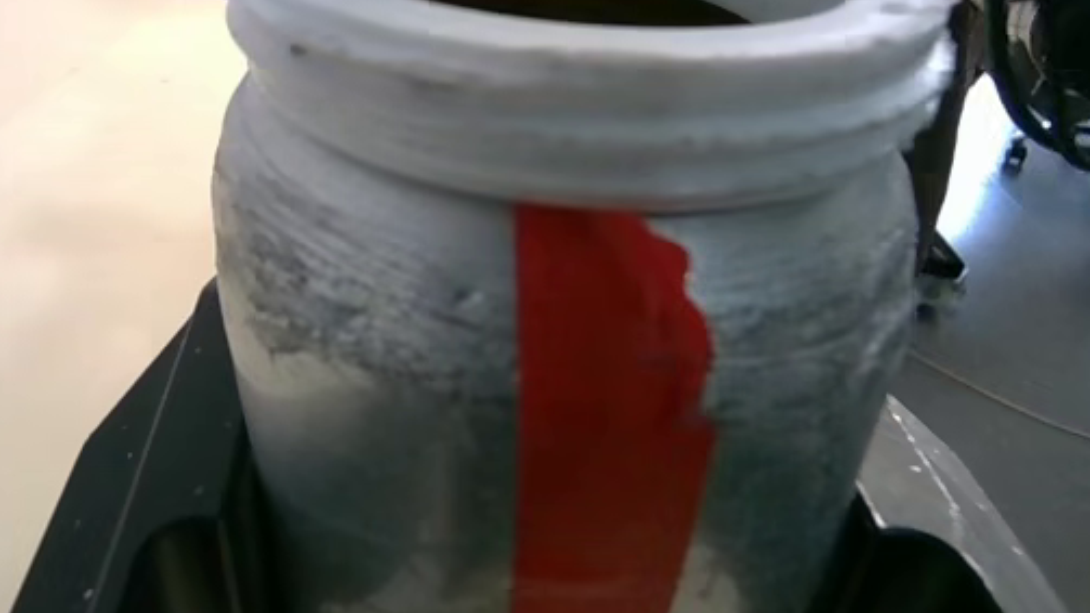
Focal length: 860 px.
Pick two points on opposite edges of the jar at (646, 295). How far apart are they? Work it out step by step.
True size ≈ 4.9 cm
Endpoints: (222, 295), (911, 295)
Apparent size = 911 - 222 = 689 px
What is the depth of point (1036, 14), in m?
0.27
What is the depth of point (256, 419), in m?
0.06
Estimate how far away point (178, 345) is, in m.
0.07
